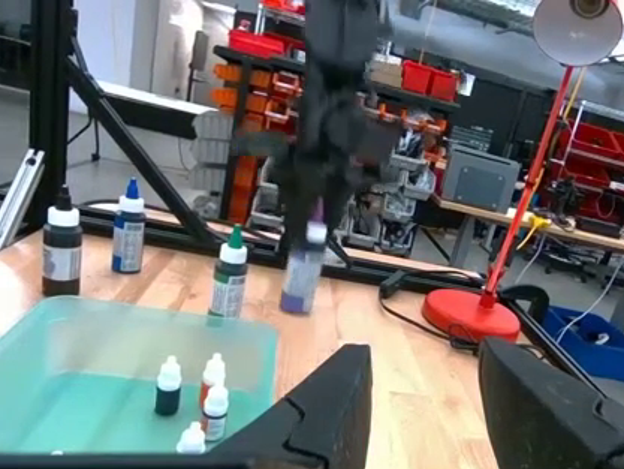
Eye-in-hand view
Question: For alignment with the white cap at column 189, row 436, how should the TCP move sideways and vertically in the tool frame?
(1) 5.3 inches to the left and 6.1 inches up
(2) 5.3 inches to the right and 6.1 inches down
(3) 5.3 inches to the right and 6.1 inches up
(4) 5.3 inches to the left and 6.1 inches down
Answer: (4)

Question: How far ahead, along the approach direction, is the white cap at column 189, row 436 from the gripper fingers?
(1) 13.3 inches
(2) 6.3 inches
Answer: (2)

